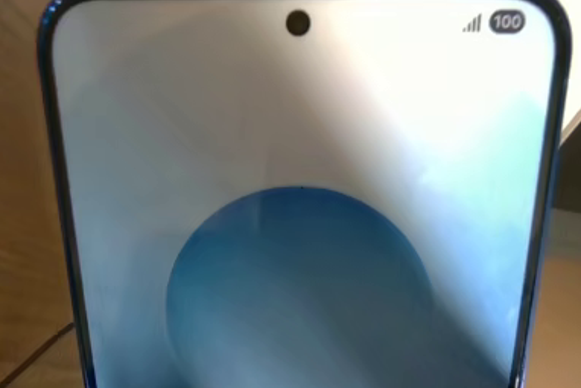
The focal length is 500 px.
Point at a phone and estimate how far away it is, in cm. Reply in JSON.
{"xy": [306, 139], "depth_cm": 7.4}
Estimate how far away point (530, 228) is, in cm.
7.6
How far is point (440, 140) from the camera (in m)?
0.073
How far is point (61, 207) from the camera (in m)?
0.079
